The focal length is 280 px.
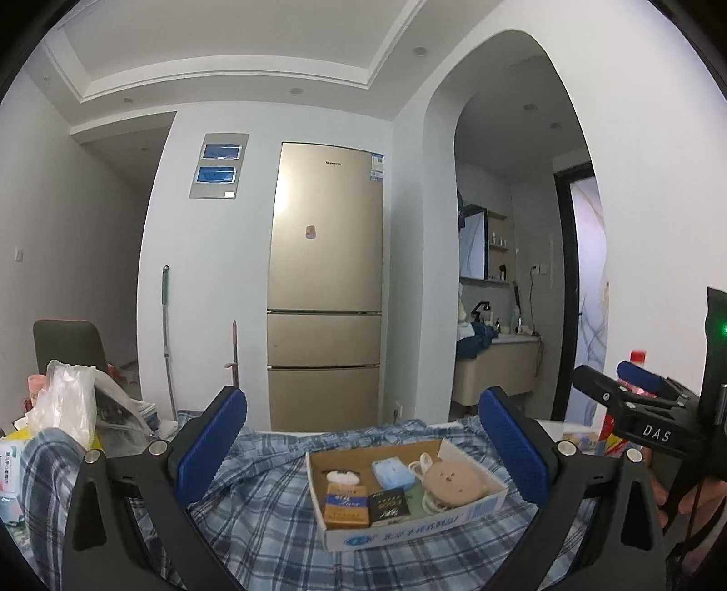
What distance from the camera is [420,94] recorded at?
1.445 meters

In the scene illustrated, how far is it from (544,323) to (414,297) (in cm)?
124.3

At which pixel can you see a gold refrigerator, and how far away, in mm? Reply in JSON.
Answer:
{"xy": [325, 286], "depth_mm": 1239}

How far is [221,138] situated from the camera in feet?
4.916

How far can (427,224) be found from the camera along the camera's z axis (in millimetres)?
1484

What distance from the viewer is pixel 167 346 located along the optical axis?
1441mm

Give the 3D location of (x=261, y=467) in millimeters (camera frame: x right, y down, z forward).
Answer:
(-161, 252, 364)

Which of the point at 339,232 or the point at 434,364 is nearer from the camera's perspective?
the point at 339,232

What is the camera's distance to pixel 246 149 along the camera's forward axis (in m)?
1.564

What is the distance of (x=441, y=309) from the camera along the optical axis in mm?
1511

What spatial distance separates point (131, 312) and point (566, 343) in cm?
467.2

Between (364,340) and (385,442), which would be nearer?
(385,442)

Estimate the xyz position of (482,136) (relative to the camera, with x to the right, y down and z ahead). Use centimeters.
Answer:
(92.3, -132.2, 173.7)

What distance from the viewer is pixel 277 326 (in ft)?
3.874

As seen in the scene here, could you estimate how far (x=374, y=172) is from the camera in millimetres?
1300

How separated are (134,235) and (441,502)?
13.380 feet

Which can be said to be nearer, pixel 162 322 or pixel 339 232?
pixel 339 232

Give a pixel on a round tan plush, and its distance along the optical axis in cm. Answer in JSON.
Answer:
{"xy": [454, 479], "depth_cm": 30.3}

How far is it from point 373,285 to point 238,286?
2.809 feet
